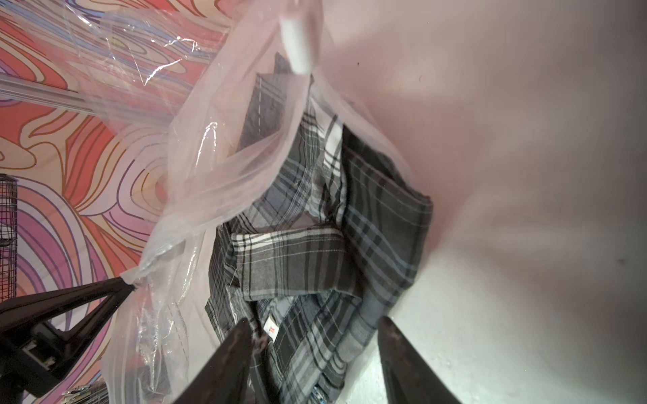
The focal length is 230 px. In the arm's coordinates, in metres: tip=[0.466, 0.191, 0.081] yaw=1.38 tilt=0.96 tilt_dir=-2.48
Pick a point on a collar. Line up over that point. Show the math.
Collar: at (293, 264)
Where the gripper would land: (375, 307)
Error right in the image ≈ -0.060 m
Error up in the image ≈ 0.016 m
Image right, in the arm's axes = (cos(yaw), sin(yaw)) = (cos(1.38), sin(1.38)) = (0.190, 0.982)
Image up, in the arm's axes = (-sin(yaw), cos(yaw)) = (-0.982, 0.190)
Move = error right * image right + error up * image up = -0.060 * (0.190, 0.982) + 0.016 * (-0.982, 0.190) = (-0.027, -0.056) m
Goal = tip + move = (0.466, 0.191) + (-0.027, -0.056) = (0.439, 0.135) m
Distance to move = sqrt((-0.027)^2 + (-0.056)^2) = 0.062 m
Lined up to begin with (within 0.02 m)? 0.062 >= 0.02, so no
